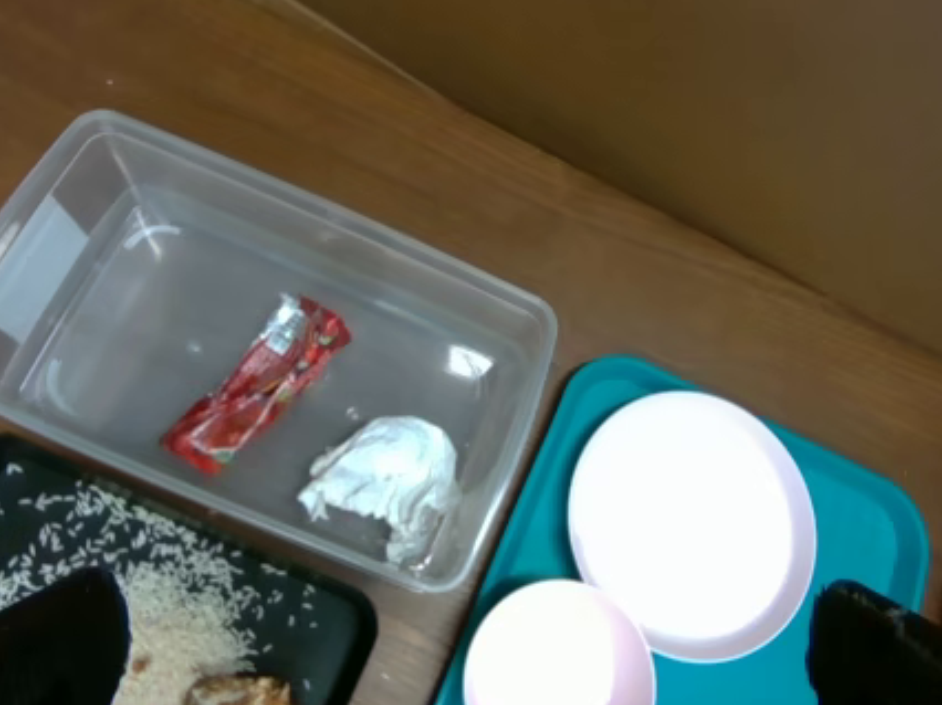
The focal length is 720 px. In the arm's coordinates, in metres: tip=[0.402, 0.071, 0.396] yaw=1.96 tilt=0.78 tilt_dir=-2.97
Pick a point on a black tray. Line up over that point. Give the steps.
Black tray: at (319, 637)
Going straight down, the gripper lands at: (341, 586)
Error right in the picture ≈ -0.012 m
Error up in the picture ≈ -0.032 m
Picture right, in the arm's axes = (cos(yaw), sin(yaw)) = (cos(1.96), sin(1.96)) = (-0.379, 0.925)
Picture up, in the arm's axes = (-sin(yaw), cos(yaw)) = (-0.925, -0.379)
Move = error right · picture right + error up · picture up = -0.012 · (-0.379, 0.925) + (-0.032) · (-0.925, -0.379) = (0.034, 0.001) m
New position = tip + move = (0.402, 0.071) + (0.034, 0.001) = (0.436, 0.072) m
Length of the move = √(0.034² + 0.001²) = 0.034 m
Lined up before the move (within 0.02 m)? 0.034 ≥ 0.02, so no
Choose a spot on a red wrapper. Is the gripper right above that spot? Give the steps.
Red wrapper: at (304, 334)
Going straight down, the gripper lands at: (341, 586)
Error right in the picture ≈ -0.035 m
Error up in the picture ≈ 0.161 m
Picture right, in the arm's axes = (cos(yaw), sin(yaw)) = (cos(1.96), sin(1.96)) = (-0.379, 0.925)
Picture up, in the arm's axes = (-sin(yaw), cos(yaw)) = (-0.925, -0.379)
Move = error right · picture right + error up · picture up = -0.035 · (-0.379, 0.925) + 0.161 · (-0.925, -0.379) = (-0.136, -0.093) m
New position = tip + move = (0.402, 0.071) + (-0.136, -0.093) = (0.266, -0.022) m
Length of the move = √((-0.136)² + (-0.093)²) = 0.165 m
Lined up (within 0.02 m)? 0.165 ≥ 0.02, so no
